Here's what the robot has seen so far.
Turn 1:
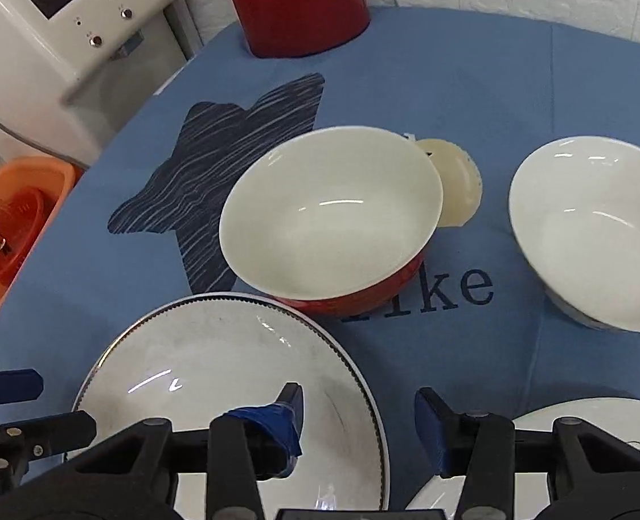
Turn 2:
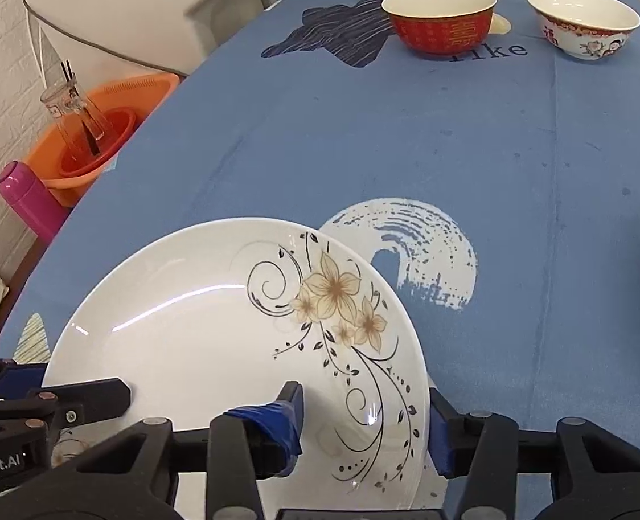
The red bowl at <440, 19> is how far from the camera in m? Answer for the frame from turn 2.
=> The distance from the camera to the red bowl at <440, 19> comes out to 0.305 m.
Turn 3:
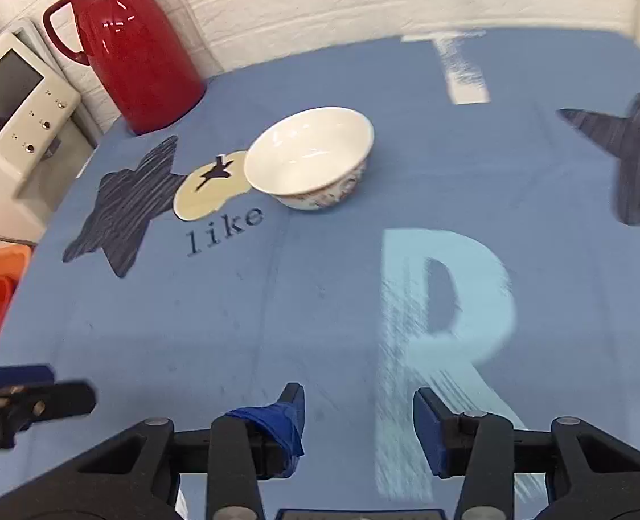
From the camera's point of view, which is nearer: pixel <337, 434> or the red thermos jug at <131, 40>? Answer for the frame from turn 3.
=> Between the red thermos jug at <131, 40> and pixel <337, 434>, the nearer to the camera turns out to be pixel <337, 434>.
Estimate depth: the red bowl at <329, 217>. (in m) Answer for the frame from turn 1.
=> Seen from the camera, the red bowl at <329, 217> lies at a depth of 0.245 m.
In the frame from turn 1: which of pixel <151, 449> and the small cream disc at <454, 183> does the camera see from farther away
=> Comparing how far pixel <151, 449> and the small cream disc at <454, 183> are from the camera, the farther is the small cream disc at <454, 183>.
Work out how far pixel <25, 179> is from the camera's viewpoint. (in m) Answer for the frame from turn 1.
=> The distance between the lens and pixel <25, 179> is 0.606 m.
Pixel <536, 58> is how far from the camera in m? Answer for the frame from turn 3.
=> The camera is separated from pixel <536, 58> by 0.434 m.
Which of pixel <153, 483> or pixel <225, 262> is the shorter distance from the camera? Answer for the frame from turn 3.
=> For pixel <153, 483> versus pixel <225, 262>, closer to the camera is pixel <153, 483>.
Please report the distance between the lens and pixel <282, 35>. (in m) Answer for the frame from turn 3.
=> The distance from the camera to pixel <282, 35> comes out to 0.578 m.
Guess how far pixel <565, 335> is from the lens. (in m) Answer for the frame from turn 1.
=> The distance between the lens and pixel <565, 335> is 0.185 m.
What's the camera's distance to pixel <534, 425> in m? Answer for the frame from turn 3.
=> Measured from the camera, pixel <534, 425> is 0.216 m away.
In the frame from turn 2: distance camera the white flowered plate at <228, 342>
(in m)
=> From the look of it, the white flowered plate at <228, 342> is 0.175 m from the camera.
